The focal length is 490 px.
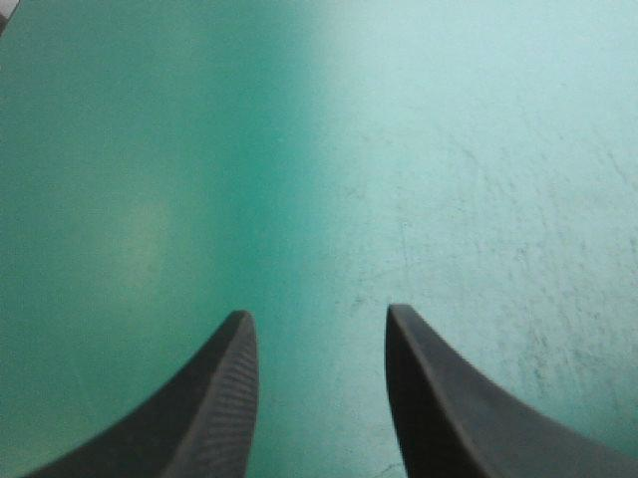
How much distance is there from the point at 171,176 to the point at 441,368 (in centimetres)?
32.3

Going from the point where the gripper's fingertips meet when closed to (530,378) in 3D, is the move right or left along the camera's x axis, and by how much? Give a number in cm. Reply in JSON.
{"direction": "right", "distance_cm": 12.2}

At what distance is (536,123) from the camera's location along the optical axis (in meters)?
0.391

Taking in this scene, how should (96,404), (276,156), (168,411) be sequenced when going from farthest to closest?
(276,156), (96,404), (168,411)

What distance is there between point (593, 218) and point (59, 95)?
1.417 ft

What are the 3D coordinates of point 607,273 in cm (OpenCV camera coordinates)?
(18.7, 3.8, 32.0)

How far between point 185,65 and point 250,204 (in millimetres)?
168

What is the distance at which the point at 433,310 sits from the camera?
311 mm

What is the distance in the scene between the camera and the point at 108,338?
30.7 cm

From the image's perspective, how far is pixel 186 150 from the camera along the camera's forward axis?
0.389m

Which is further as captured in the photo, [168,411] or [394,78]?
[394,78]

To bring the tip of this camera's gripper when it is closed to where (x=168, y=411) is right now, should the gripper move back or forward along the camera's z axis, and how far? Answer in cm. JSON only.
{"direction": "back", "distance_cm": 4.4}

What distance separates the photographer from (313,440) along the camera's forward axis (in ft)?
0.895

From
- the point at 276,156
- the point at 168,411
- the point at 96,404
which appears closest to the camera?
the point at 168,411

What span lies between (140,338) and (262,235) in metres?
0.102

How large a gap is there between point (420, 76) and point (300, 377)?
27.4 centimetres

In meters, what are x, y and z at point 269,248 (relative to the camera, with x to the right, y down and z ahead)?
(-0.032, 0.024, 0.339)

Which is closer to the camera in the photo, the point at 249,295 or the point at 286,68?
the point at 249,295

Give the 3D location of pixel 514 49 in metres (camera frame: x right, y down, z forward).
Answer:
(0.177, -0.147, 0.441)

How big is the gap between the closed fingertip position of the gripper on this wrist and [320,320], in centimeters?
19.3

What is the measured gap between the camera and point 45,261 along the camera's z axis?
0.338 metres

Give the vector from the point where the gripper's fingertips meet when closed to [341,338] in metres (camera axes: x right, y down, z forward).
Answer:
(0.014, 0.045, 0.184)

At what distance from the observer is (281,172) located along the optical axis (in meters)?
0.375

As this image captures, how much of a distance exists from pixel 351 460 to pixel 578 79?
35.1cm

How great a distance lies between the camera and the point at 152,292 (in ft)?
1.061

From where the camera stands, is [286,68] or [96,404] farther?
[286,68]

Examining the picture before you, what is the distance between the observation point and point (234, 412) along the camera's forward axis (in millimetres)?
93
